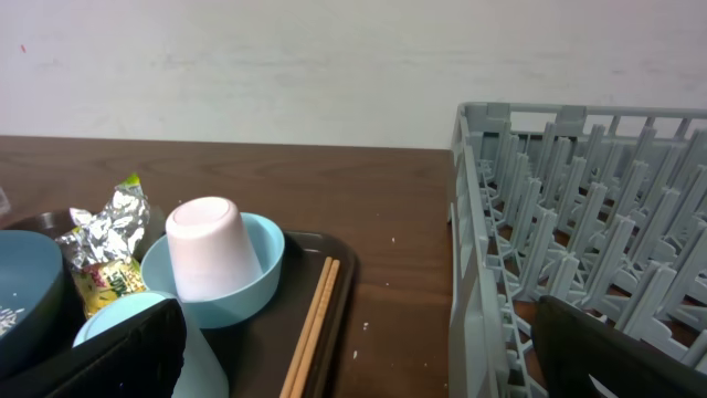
Prompt: Report the point-to-point distance between the spot at pixel column 537, row 175 and the spot at pixel column 587, row 37.
(a) 0.345 meters (b) 1.014 meters (c) 0.201 meters (d) 0.591 meters
Response: c

Prompt: What distance is the spot at pixel column 537, row 175 from the camera at?
(a) 0.489 meters (b) 0.261 meters
Response: a

Prompt: i need the depth for the spot at pixel column 287, row 197
(a) 0.911 meters (b) 0.141 meters (c) 0.262 meters (d) 0.489 meters
Response: d

Prompt: Answer this for the image: the spot at pixel column 587, row 37 closer to the camera than the spot at pixel column 495, row 348?
(a) Yes (b) No
Response: b

Prompt: camera to the spot at pixel column 641, row 124 distance pls
(a) 0.331 meters (b) 0.471 meters
Response: b

Prompt: I need the actual distance from the spot at pixel column 287, row 197 to the spot at pixel column 616, row 362, not the on-screen one.
(a) 0.216 meters (b) 0.445 meters
Response: b

